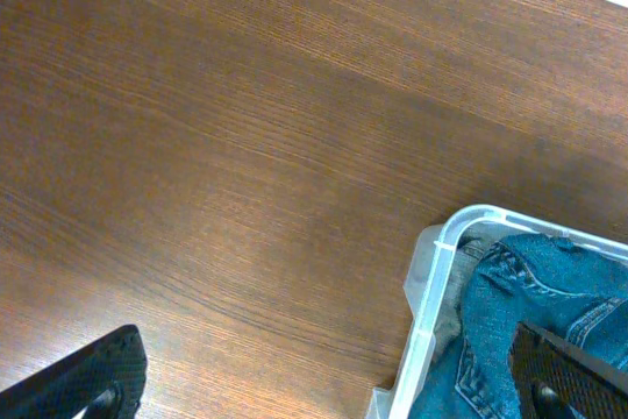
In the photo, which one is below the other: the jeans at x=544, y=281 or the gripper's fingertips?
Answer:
the gripper's fingertips
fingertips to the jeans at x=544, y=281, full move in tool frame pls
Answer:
137 millimeters right, 74 millimeters down, 125 millimeters forward
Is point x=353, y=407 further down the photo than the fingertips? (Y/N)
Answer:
Y
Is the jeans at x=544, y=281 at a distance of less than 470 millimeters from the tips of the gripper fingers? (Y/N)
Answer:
Y
